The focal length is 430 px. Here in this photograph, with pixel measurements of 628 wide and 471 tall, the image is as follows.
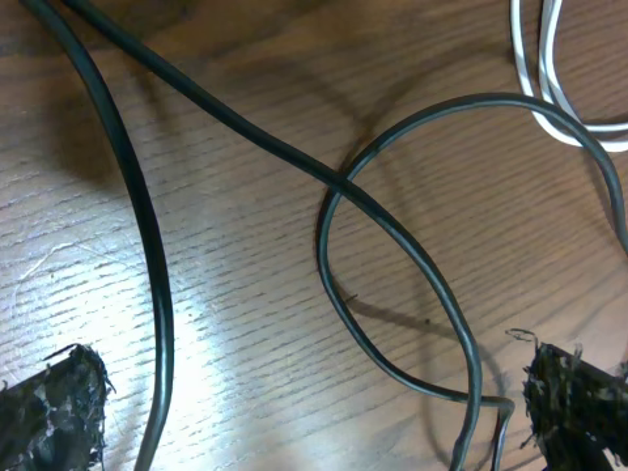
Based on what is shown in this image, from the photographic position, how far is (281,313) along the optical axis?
0.170 meters

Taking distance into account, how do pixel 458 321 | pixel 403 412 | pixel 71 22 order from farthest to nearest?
pixel 403 412 → pixel 458 321 → pixel 71 22

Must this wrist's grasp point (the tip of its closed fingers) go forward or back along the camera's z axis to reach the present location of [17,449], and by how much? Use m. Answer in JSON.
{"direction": "back", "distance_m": 0.029}

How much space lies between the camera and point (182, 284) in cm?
15.2

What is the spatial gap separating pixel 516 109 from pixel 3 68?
6.99 inches

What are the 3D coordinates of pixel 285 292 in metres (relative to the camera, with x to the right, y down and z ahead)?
(-0.011, 0.022, 0.167)

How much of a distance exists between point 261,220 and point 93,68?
70 millimetres

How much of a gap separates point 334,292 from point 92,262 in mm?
89

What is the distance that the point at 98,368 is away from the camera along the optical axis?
0.091 m

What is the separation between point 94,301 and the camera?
144 mm

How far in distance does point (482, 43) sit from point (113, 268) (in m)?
0.155

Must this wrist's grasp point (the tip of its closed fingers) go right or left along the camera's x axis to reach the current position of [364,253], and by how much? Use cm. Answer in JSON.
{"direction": "right", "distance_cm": 2.2}

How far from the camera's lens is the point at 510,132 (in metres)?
0.176

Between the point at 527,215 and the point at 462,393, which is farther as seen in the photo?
the point at 462,393

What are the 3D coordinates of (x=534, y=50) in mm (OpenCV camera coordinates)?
(86, -72, 165)

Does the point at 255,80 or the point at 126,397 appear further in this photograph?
the point at 126,397

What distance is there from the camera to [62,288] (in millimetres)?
139

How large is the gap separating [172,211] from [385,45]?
0.303 feet

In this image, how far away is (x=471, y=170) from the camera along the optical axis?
176 mm

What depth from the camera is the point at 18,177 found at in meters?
0.124

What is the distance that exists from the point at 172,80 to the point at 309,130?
1.86 inches

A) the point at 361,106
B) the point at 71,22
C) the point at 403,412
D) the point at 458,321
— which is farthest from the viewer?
the point at 403,412

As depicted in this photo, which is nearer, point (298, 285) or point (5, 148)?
point (5, 148)

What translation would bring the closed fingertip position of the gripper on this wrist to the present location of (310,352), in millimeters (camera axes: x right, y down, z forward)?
(0, 15, 86)

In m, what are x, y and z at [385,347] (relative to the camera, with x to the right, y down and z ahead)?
(0.032, 0.051, 0.194)

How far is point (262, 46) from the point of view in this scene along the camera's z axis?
0.438 feet

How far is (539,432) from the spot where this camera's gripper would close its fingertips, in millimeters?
52
